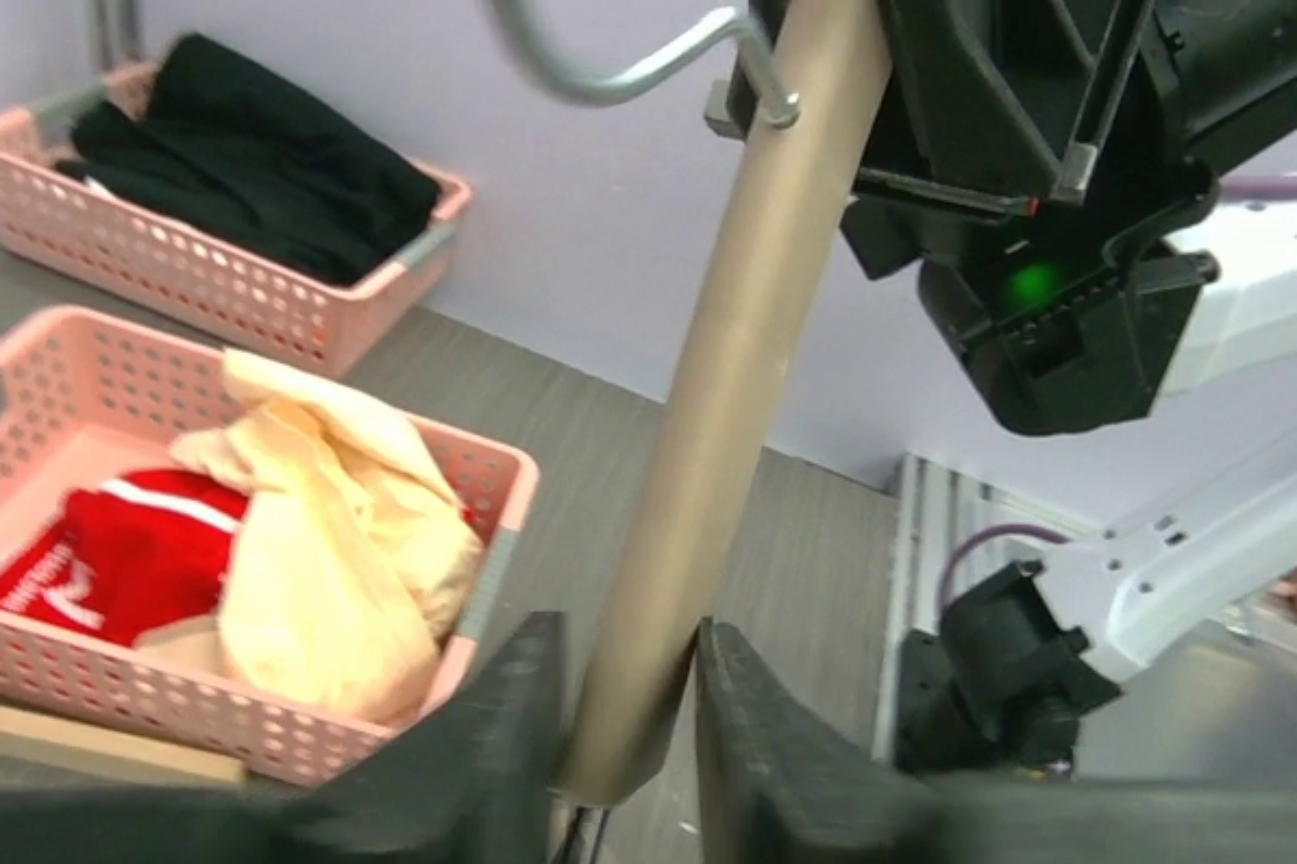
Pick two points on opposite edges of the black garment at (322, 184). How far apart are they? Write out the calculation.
True size ≈ 24.3 cm
Opposite edges: (147, 110), (424, 227)
Size in pixels = √((424 − 147)² + (227 − 110)²) = 301 px
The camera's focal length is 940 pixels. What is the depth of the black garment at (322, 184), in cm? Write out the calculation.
Distance = focal length × true size / size in pixels = 940 × 24.3 / 301 = 75.9 cm
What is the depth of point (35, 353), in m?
0.523
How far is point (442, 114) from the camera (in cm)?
74.2
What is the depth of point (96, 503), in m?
0.487
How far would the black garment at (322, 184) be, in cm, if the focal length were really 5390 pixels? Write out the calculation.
Distance = focal length × true size / size in pixels = 5390 × 24.3 / 301 = 435.1 cm
